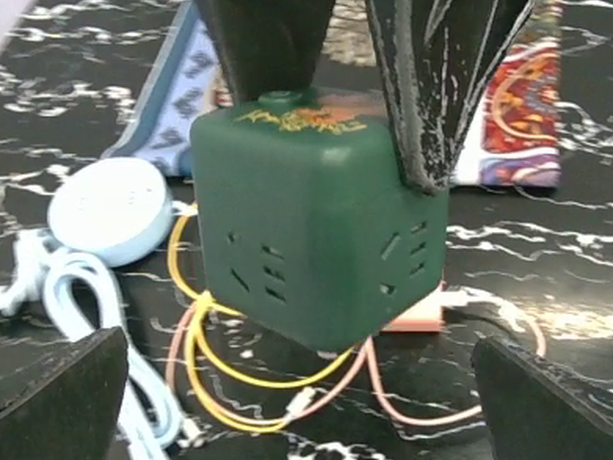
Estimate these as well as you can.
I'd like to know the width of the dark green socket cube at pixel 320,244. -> 6.8 centimeters
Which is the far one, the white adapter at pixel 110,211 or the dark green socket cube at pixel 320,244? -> the white adapter
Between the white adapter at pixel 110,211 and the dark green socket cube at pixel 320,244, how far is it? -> 40.4 centimeters
